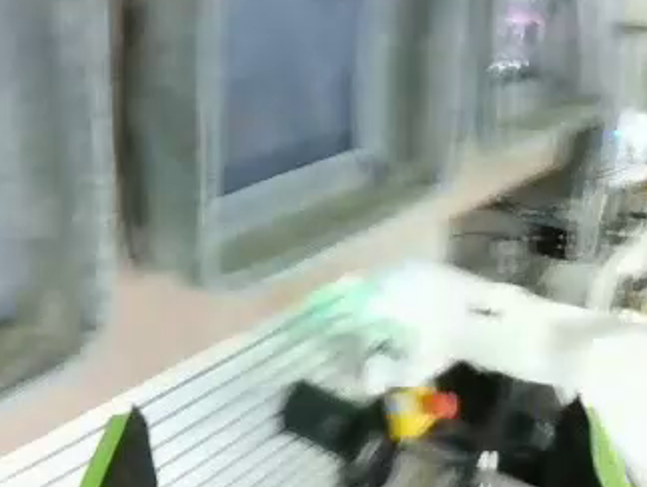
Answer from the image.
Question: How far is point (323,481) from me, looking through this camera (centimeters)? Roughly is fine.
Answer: 105 cm

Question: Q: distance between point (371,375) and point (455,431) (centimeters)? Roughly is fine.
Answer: 23 cm

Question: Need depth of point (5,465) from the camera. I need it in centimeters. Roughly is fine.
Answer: 59 cm

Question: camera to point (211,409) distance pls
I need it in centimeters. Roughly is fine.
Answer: 80 cm

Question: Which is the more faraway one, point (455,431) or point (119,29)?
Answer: point (455,431)

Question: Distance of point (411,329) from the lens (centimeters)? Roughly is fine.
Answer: 97 cm

